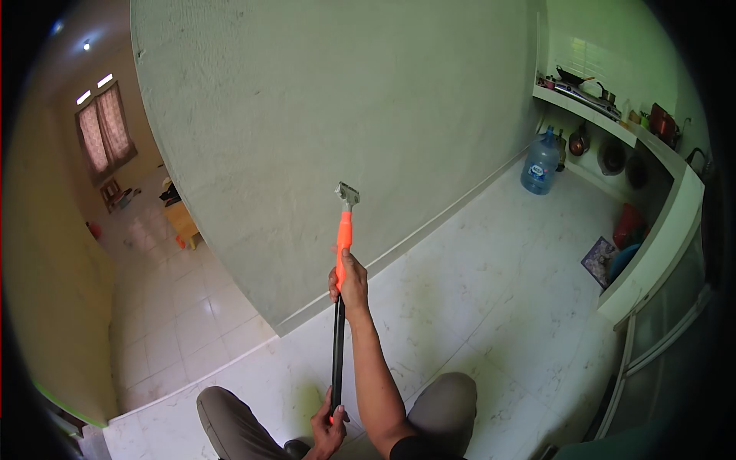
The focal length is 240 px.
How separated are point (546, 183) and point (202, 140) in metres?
2.004

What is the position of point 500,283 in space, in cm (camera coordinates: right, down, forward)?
(65.8, 25.0, 94.5)

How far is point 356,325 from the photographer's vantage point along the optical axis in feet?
1.406

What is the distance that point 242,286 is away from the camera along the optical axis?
58.8cm

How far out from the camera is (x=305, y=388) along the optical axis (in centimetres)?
67.4

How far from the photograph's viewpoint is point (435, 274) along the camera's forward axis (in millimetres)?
1030

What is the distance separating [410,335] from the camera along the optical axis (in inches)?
32.74

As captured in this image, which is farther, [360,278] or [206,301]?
[206,301]

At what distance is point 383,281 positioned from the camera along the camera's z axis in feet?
3.424

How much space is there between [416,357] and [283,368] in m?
0.495

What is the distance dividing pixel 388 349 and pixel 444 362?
219 millimetres

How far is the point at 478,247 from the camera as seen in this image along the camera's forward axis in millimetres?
1119

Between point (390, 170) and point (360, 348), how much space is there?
1.784 feet

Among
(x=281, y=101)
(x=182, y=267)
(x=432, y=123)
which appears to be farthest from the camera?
(x=182, y=267)

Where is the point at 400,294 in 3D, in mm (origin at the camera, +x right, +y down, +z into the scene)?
(174, 275, 977)

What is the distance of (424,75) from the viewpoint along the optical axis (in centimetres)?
61.1

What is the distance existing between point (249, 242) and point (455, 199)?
1033 millimetres

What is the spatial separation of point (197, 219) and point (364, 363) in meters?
0.449

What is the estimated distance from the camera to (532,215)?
4.125 ft

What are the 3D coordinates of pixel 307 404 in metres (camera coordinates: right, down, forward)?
(-0.178, 0.594, 0.627)

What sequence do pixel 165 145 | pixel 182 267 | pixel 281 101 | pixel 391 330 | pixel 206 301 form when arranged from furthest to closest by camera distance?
pixel 182 267 > pixel 206 301 > pixel 391 330 > pixel 281 101 > pixel 165 145

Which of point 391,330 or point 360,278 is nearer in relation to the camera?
point 360,278

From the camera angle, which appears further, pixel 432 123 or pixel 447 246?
pixel 447 246
